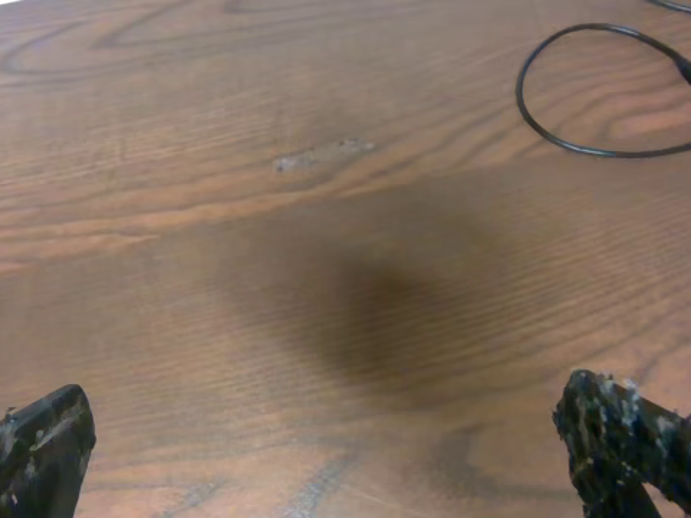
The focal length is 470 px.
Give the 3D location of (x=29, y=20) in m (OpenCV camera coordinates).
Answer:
(-0.340, -0.257, 0.474)

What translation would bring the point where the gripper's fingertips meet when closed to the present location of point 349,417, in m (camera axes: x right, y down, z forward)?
(0.009, 0.064, 0.197)

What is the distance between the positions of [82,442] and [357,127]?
1.132 ft

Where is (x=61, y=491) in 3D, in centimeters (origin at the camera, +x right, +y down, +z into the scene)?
(-5.2, 4.3, 8.1)

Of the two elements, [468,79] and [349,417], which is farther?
[468,79]

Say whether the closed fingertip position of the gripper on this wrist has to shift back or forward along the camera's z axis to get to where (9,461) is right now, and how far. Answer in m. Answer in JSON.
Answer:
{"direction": "back", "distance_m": 0.027}

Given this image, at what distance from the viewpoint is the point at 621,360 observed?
0.999 feet

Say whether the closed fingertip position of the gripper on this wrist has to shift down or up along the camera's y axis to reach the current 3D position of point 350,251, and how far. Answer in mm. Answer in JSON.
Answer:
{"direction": "up", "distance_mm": 40}

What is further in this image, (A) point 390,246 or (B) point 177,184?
(B) point 177,184

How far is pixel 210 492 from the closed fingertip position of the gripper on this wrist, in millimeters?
220

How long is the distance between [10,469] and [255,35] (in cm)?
46.1

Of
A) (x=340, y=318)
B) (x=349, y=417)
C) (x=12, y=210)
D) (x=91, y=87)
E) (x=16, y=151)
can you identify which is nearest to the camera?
(x=349, y=417)

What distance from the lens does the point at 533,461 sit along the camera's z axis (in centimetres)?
27.9

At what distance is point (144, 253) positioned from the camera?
346 millimetres

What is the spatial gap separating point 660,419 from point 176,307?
302mm

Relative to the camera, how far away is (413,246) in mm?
344

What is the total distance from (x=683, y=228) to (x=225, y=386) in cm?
33.7

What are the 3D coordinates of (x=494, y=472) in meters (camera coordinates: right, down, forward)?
(0.086, 0.124, 0.277)

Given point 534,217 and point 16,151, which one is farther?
point 16,151

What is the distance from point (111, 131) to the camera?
1.318 feet

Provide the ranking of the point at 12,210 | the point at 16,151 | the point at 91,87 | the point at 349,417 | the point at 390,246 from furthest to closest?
the point at 91,87 → the point at 16,151 → the point at 12,210 → the point at 390,246 → the point at 349,417

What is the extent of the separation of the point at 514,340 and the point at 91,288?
30.1 cm

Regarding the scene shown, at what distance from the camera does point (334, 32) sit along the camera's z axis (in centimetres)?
44.9

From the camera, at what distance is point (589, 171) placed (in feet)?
1.21

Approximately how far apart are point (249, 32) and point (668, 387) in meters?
0.45

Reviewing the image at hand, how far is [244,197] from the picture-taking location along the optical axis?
36.6 cm

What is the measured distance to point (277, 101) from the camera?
16.19 inches
